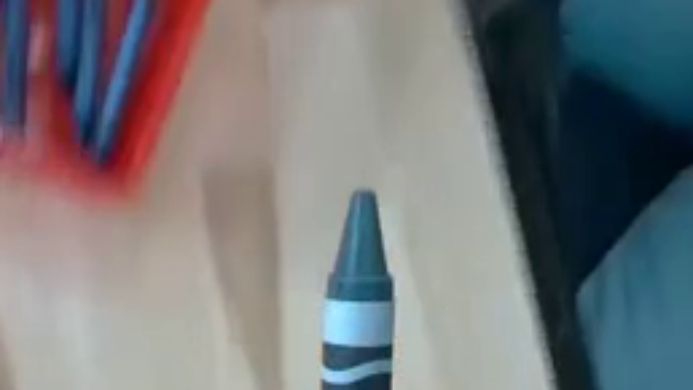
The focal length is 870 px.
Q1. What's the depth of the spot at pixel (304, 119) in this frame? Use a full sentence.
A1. The z-distance from the camera to the spot at pixel (304, 119) is 37.3 cm.

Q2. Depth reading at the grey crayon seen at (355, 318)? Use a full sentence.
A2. The camera's distance to the grey crayon seen at (355, 318) comes out to 10.1 cm.

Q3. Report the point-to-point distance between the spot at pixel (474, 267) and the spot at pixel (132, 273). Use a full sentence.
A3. In the real scene, the spot at pixel (474, 267) and the spot at pixel (132, 273) are separated by 14.4 cm, point to point.

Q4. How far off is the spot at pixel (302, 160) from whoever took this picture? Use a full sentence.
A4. The depth of the spot at pixel (302, 160) is 36.6 cm.

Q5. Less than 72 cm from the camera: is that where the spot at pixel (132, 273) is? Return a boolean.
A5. True

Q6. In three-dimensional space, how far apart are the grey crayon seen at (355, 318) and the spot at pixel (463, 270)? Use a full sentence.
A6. The straight-line distance between the grey crayon seen at (355, 318) and the spot at pixel (463, 270) is 27.6 cm.

